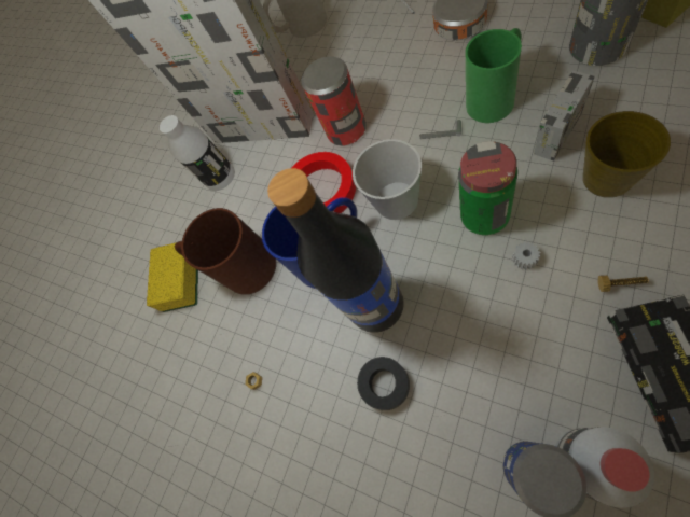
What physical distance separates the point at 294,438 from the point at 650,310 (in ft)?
1.399

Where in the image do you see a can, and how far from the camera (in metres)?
(459, 17), 0.662 metres

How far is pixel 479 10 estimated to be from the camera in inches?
25.89

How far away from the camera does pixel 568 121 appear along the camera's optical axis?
1.695ft

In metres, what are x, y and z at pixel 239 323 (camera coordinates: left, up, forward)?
(0.150, -0.093, 0.607)

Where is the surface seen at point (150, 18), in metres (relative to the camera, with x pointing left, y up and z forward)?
(0.236, 0.291, 0.517)

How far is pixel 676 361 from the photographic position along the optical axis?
0.425 meters

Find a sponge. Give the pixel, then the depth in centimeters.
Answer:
(170, 280), 61.9 centimeters

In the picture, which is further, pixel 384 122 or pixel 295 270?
pixel 384 122

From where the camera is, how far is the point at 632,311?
452 millimetres

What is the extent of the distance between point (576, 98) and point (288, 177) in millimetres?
415

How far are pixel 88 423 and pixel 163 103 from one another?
58.2cm

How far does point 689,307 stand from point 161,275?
0.654 meters

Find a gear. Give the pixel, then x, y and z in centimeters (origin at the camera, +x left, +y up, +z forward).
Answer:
(527, 251), at (-22.4, 0.9, 52.3)

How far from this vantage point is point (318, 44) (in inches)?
30.52

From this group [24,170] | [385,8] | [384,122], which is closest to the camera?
[384,122]

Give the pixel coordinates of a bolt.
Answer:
(608, 282)

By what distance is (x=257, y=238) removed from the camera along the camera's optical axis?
57.9cm

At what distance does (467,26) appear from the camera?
0.664m

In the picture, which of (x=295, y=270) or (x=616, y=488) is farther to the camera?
(x=295, y=270)

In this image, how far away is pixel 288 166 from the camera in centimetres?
69.0
